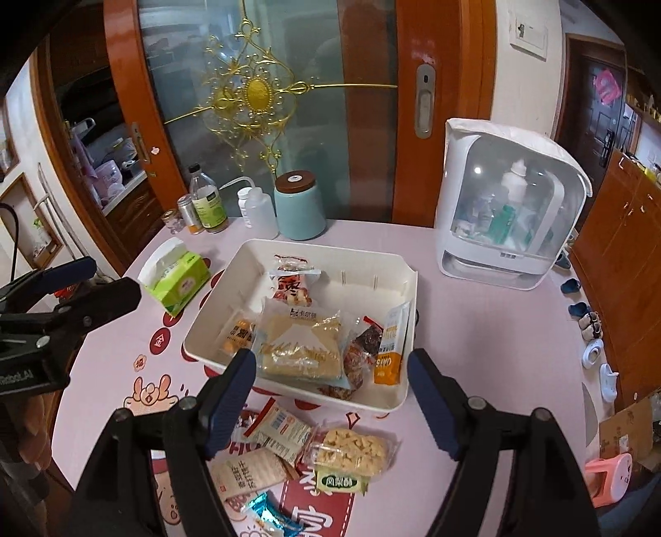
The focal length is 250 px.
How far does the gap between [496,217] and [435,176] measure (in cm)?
19.3

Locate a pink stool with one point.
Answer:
[612, 479]

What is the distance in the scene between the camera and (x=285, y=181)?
19.83 inches

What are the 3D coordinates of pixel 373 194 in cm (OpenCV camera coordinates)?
(10.6, -22.4, 59.7)

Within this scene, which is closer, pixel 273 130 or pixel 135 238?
pixel 273 130

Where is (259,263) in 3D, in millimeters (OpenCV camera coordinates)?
(-145, -43, 495)

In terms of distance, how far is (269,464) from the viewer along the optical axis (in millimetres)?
274

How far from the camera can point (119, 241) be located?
103.5cm

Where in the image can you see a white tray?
(407, 289)

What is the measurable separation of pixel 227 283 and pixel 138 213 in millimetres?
1362

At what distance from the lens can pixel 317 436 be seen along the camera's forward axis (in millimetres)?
300

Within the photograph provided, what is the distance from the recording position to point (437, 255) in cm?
47.0

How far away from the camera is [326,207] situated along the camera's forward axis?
2.147 ft

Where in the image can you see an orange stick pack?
[391,347]

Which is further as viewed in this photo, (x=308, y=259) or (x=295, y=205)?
(x=295, y=205)

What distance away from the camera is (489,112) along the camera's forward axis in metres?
0.332

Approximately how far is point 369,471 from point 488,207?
433 millimetres

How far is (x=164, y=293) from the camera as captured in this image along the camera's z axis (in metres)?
0.422

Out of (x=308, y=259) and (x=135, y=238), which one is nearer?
(x=308, y=259)

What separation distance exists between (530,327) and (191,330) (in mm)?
603
